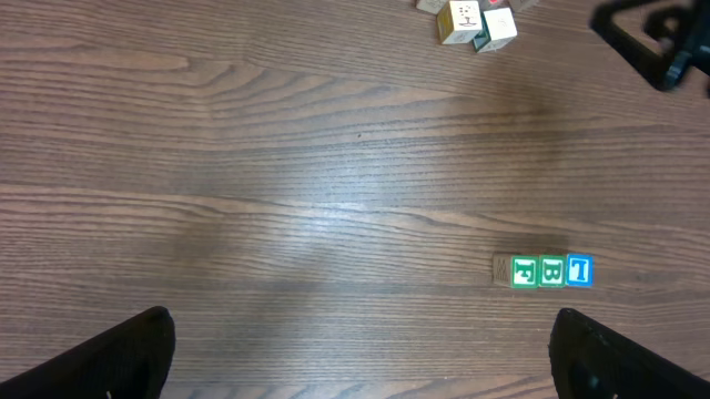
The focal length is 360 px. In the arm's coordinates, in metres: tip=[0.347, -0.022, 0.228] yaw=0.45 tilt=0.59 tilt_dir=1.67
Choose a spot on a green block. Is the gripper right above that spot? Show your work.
Green block: pixel (550, 270)
Going straight down, the gripper lands at: (297, 260)
Gap right in the image: about 0.233 m
Gap up in the image: about -0.009 m
Image right, in the arm's axes = (cos(yaw), sin(yaw)) = (cos(0.45), sin(0.45)) = (0.900, 0.435)
Image up, in the arm's axes = (-sin(yaw), cos(yaw)) = (-0.435, 0.900)
Move = gap right * image right + gap up * image up = 0.233 * (0.900, 0.435) + (-0.009) * (-0.435, 0.900) = (0.214, 0.093) m
Target = tip + move = (0.347, -0.022) + (0.214, 0.093) = (0.561, 0.071) m
Length of the move = sqrt(0.214^2 + 0.093^2) = 0.233 m
Lined up (within 0.02 m)? 0.233 >= 0.02, so no
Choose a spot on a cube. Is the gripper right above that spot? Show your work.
Cube: pixel (459, 22)
Going straight down, the gripper lands at: (297, 260)
Gap right in the image: about 0.146 m
Gap up in the image: about 0.226 m
Image right, in the arm's axes = (cos(yaw), sin(yaw)) = (cos(0.45), sin(0.45)) = (0.900, 0.435)
Image up, in the arm's axes = (-sin(yaw), cos(yaw)) = (-0.435, 0.900)
Move = gap right * image right + gap up * image up = 0.146 * (0.900, 0.435) + 0.226 * (-0.435, 0.900) = (0.033, 0.267) m
Target = tip + move = (0.347, -0.022) + (0.033, 0.267) = (0.380, 0.245) m
Length of the move = sqrt(0.033^2 + 0.267^2) = 0.269 m
Lined up (within 0.02 m)? 0.269 >= 0.02, so no
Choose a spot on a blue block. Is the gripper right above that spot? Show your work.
Blue block: pixel (580, 262)
Going straight down, the gripper lands at: (297, 260)
Gap right in the image: about 0.264 m
Gap up in the image: about -0.001 m
Image right, in the arm's axes = (cos(yaw), sin(yaw)) = (cos(0.45), sin(0.45)) = (0.900, 0.435)
Image up, in the arm's axes = (-sin(yaw), cos(yaw)) = (-0.435, 0.900)
Move = gap right * image right + gap up * image up = 0.264 * (0.900, 0.435) + (-0.001) * (-0.435, 0.900) = (0.238, 0.114) m
Target = tip + move = (0.347, -0.022) + (0.238, 0.114) = (0.585, 0.092) m
Length of the move = sqrt(0.238^2 + 0.114^2) = 0.264 m
Lined up (within 0.02 m)? 0.264 >= 0.02, so no
